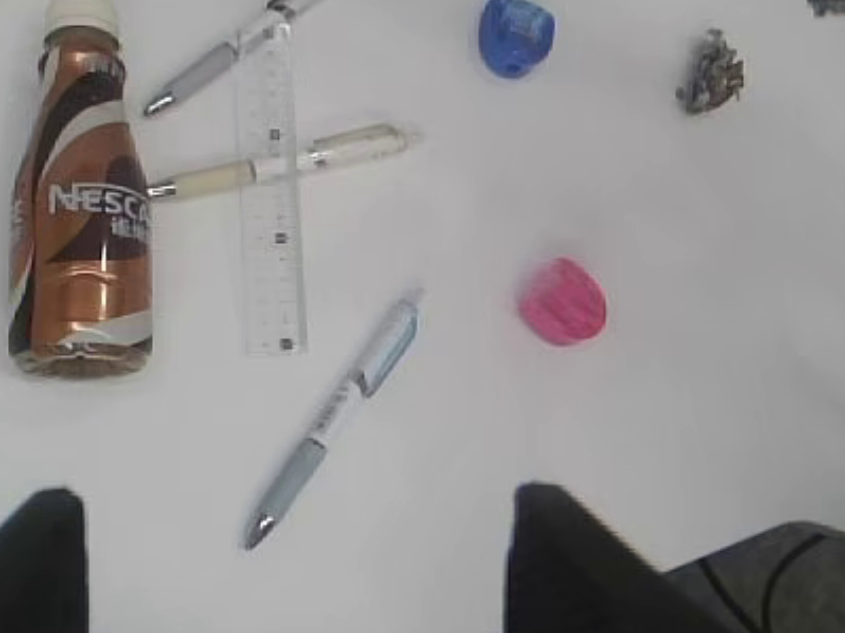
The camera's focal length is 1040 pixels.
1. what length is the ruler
0.161 m.
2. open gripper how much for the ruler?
0.026 m.
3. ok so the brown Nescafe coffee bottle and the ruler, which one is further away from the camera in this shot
The ruler.
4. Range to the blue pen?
0.487 m.
